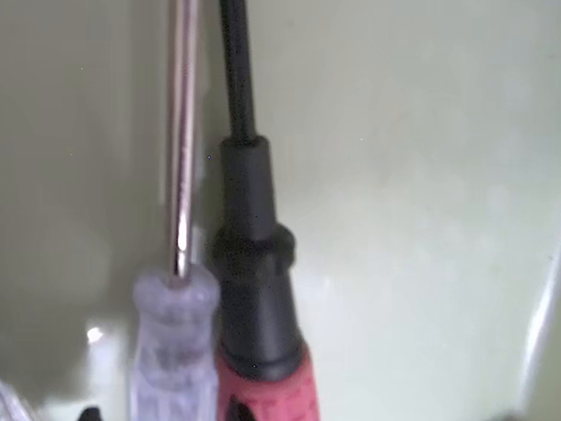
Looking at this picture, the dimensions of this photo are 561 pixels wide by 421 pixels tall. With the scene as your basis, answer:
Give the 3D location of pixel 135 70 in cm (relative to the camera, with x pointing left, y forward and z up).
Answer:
(2.5, 7.9, 2.2)

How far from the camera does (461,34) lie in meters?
0.107

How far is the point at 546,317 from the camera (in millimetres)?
156

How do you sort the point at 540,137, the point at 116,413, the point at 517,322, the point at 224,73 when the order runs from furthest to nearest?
1. the point at 517,322
2. the point at 540,137
3. the point at 116,413
4. the point at 224,73

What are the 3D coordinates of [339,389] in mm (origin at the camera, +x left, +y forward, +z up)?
(-13, 136, -40)

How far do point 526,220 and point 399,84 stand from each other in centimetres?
5.5

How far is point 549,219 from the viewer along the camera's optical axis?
0.468 feet

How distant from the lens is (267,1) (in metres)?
0.085

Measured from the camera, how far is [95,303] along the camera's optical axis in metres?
0.095

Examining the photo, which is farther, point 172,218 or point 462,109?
point 462,109

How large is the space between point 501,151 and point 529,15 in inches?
1.13

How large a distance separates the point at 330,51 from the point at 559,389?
11.1cm

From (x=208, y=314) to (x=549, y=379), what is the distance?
4.20 inches

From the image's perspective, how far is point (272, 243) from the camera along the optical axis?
0.094 m

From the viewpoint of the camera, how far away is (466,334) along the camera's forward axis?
0.149 m

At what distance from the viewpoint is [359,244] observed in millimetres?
119

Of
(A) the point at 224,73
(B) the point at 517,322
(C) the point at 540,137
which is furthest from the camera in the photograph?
(B) the point at 517,322

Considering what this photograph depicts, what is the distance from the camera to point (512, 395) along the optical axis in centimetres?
16.8

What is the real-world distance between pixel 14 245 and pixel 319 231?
0.205ft

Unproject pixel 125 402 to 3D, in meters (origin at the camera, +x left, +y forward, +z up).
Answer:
(0.034, 0.108, -0.038)

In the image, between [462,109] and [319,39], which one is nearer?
[319,39]
